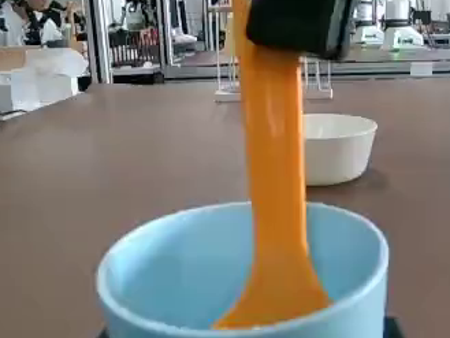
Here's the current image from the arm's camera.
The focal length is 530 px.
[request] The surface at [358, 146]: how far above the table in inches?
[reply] 1.3 in
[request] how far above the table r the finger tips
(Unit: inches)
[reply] 2.0 in
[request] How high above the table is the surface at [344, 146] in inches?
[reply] 1.4 in
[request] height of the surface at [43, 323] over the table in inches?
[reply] 0.0 in
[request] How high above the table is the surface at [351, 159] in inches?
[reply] 0.9 in
